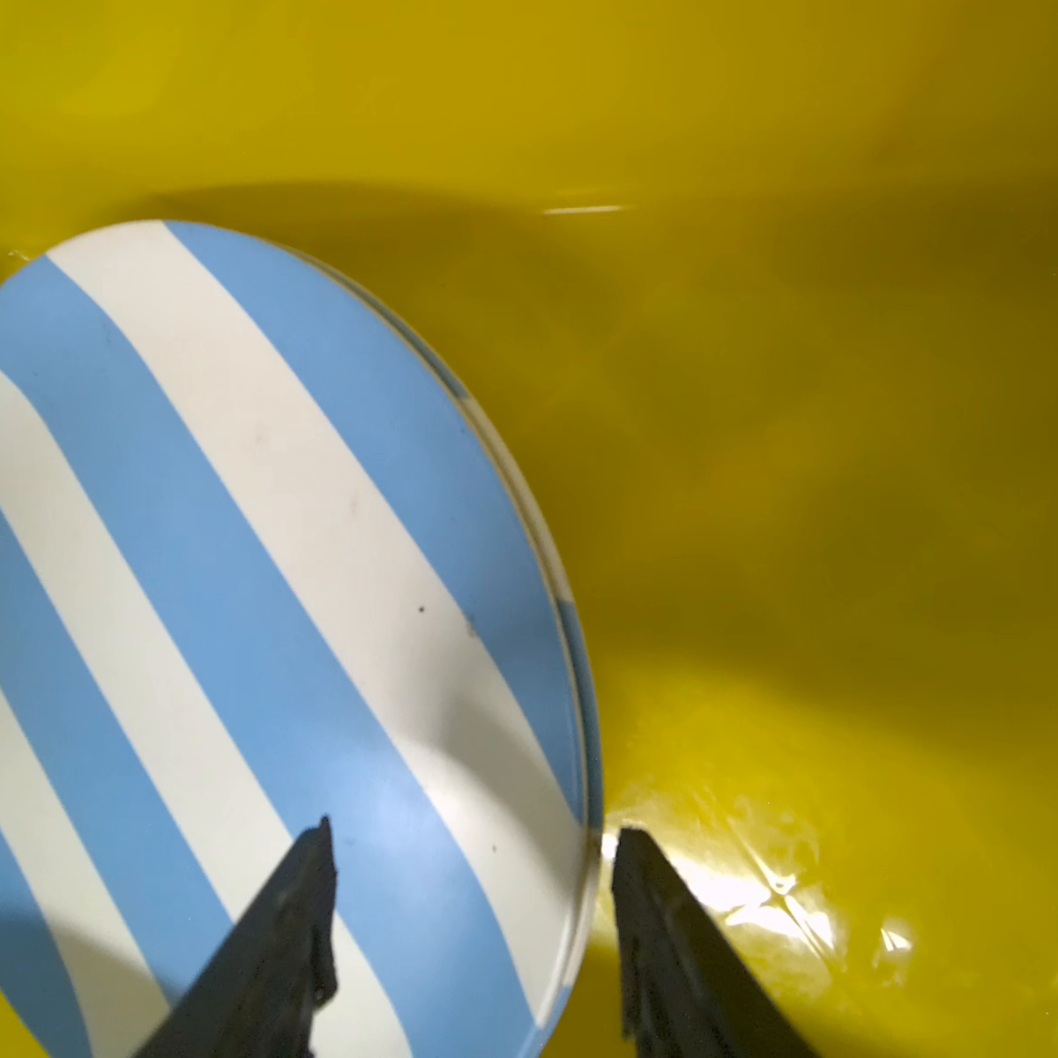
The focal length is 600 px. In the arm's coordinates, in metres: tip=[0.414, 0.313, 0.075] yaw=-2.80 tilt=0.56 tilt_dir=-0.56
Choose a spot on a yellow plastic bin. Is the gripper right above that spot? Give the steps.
Yellow plastic bin: at (868, 292)
Where the gripper would land: (492, 809)
Gap right in the picture ≈ 0.064 m
Gap up in the picture ≈ 0.090 m
Picture right, in the arm's axes = (cos(yaw), sin(yaw)) = (cos(-2.80), sin(-2.80)) = (-0.942, -0.335)
Picture up, in the arm's axes = (-sin(yaw), cos(yaw)) = (0.335, -0.942)
Move = gap right × picture right + gap up × picture up = 0.064 × (-0.942, -0.335) + 0.090 × (0.335, -0.942) = (-0.030, -0.106) m
Target = tip + move = (0.414, 0.313) + (-0.030, -0.106) = (0.384, 0.207) m
Length of the move = √((-0.030)² + (-0.106)²) = 0.110 m
Lined up (within 0.02 m)? 0.110 ≥ 0.02, so no
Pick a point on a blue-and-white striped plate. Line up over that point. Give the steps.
Blue-and-white striped plate: at (234, 622)
Where the gripper would land: (492, 809)
Gap right in the picture ≈ -0.061 m
Gap up in the picture ≈ 0.027 m
Picture right, in the arm's axes = (cos(yaw), sin(yaw)) = (cos(-2.80), sin(-2.80)) = (-0.942, -0.335)
Picture up, in the arm's axes = (-sin(yaw), cos(yaw)) = (0.335, -0.942)
Move = gap right × picture right + gap up × picture up = -0.061 × (-0.942, -0.335) + 0.027 × (0.335, -0.942) = (0.067, -0.005) m
Target = tip + move = (0.414, 0.313) + (0.067, -0.005) = (0.481, 0.308) m
Length of the move = √(0.067² + (-0.005)²) = 0.067 m
Lined up already (within 0.02 m)? 0.067 ≥ 0.02, so no
